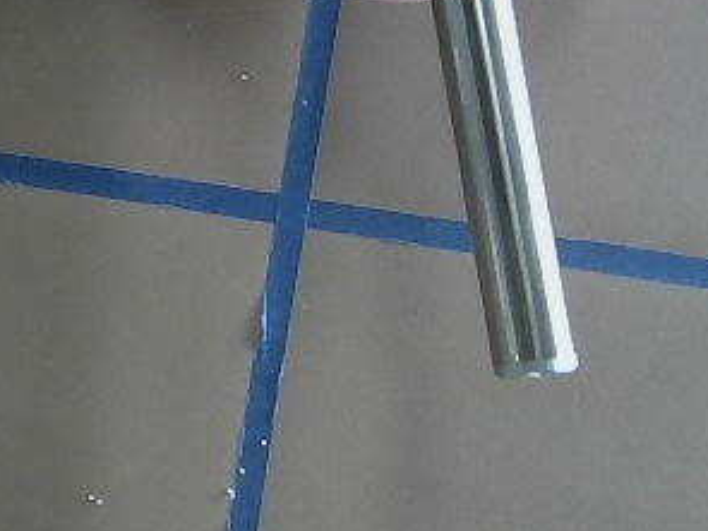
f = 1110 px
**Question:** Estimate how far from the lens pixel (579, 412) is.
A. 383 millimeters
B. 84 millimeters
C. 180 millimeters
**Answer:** A

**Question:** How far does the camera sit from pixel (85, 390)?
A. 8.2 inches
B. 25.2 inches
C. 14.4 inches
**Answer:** C

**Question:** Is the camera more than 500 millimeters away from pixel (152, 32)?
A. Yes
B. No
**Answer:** B

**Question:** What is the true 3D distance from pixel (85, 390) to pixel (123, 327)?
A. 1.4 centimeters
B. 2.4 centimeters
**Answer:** B

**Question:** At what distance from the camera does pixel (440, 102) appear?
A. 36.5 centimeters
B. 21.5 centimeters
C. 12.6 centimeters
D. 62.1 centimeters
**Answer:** A

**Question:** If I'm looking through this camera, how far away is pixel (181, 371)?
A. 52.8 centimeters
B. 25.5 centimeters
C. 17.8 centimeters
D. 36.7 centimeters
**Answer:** D

